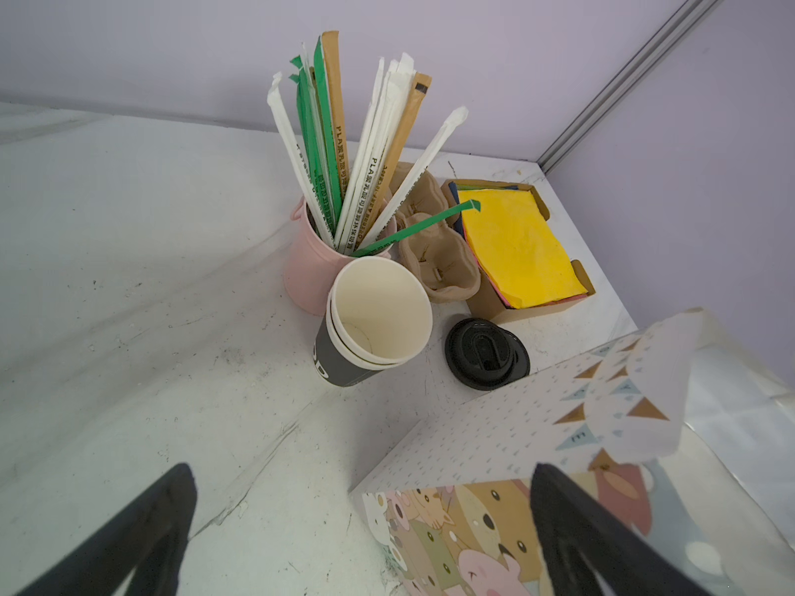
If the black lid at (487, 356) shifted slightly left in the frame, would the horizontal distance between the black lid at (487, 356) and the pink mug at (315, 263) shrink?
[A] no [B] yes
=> [B] yes
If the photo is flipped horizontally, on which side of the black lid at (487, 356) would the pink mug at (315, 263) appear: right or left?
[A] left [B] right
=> [B] right
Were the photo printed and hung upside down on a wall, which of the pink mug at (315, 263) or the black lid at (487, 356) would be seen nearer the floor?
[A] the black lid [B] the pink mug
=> [B] the pink mug
